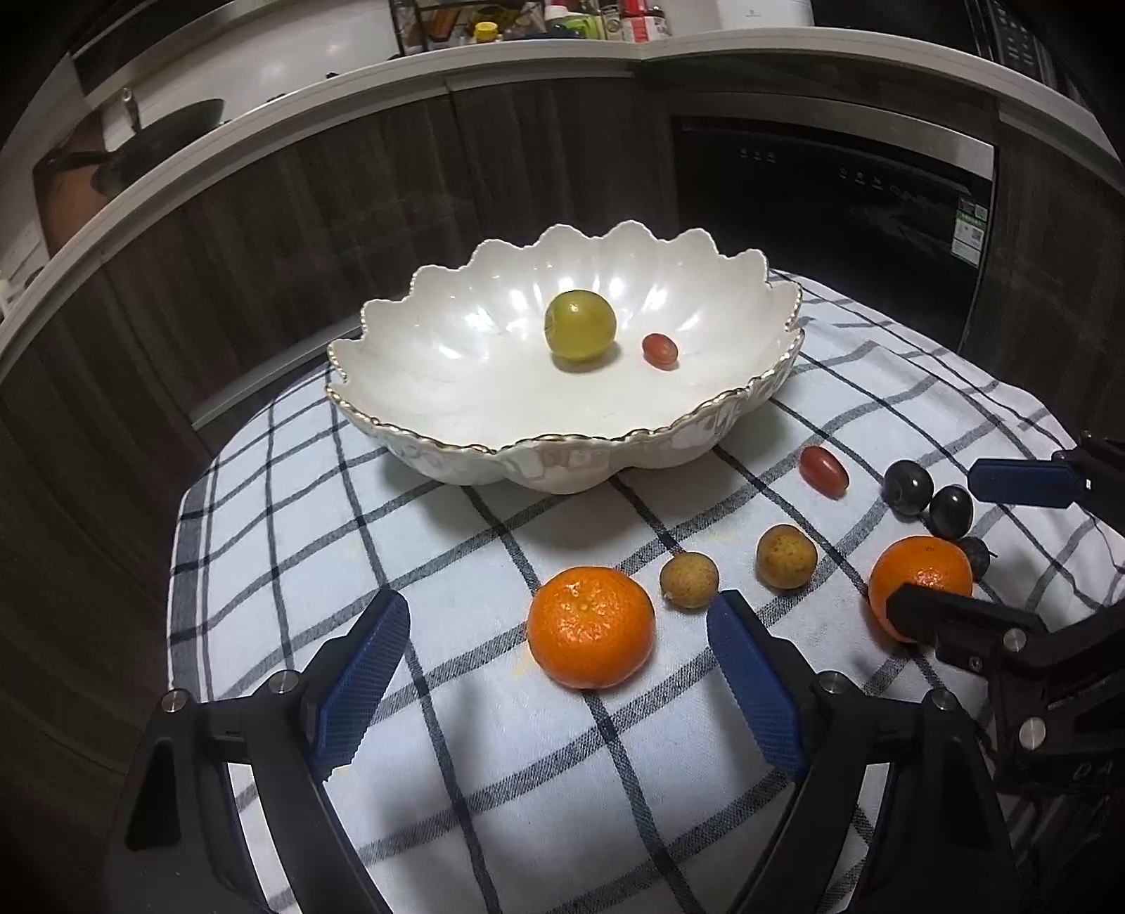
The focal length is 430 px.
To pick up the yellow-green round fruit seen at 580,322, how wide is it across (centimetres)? Just about 4.5 centimetres.
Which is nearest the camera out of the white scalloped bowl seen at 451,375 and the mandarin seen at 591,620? The mandarin is in front.
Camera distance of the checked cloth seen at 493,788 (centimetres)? Maybe 12.1 centimetres.
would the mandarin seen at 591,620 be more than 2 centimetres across yes
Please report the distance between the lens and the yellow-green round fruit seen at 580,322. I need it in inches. The depth is 9.8 inches.
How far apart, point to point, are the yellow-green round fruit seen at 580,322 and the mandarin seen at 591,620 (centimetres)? ~18.3 centimetres
